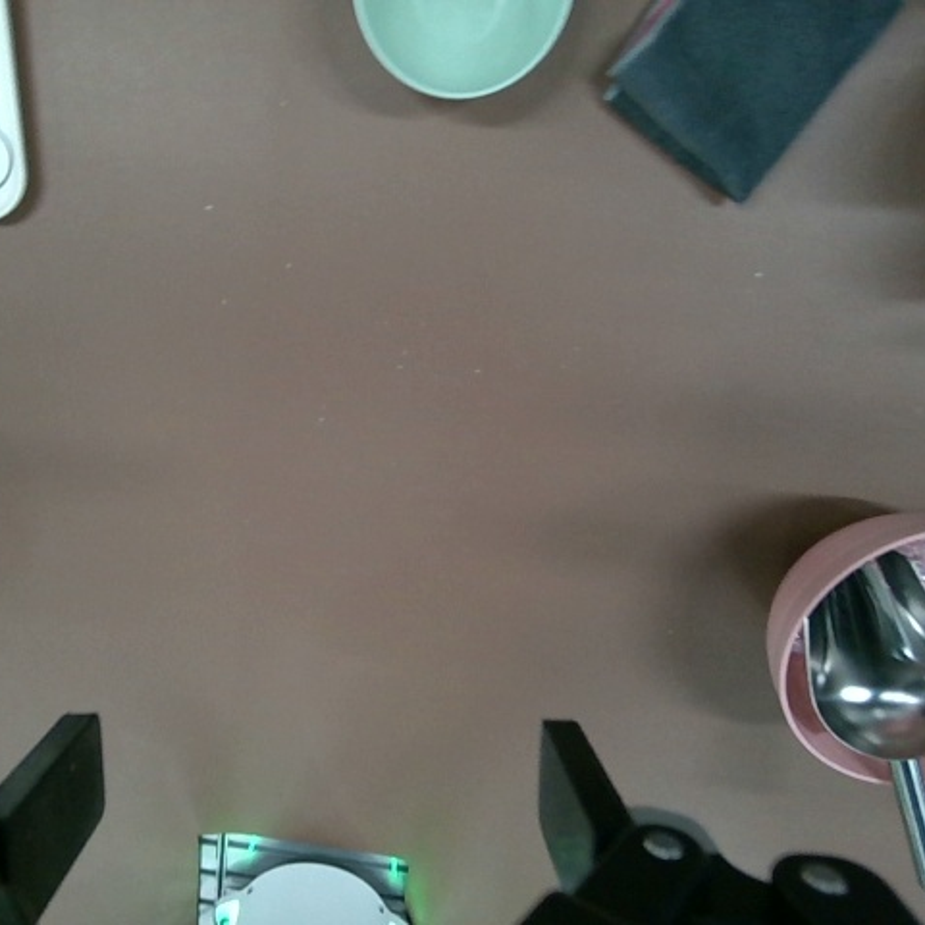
the green bowl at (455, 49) range from camera: 45.1cm
the green bowl L/R of the fingertips: Right
the green bowl vert. offset from the gripper's centerline, wrist cam: Up 27.8cm
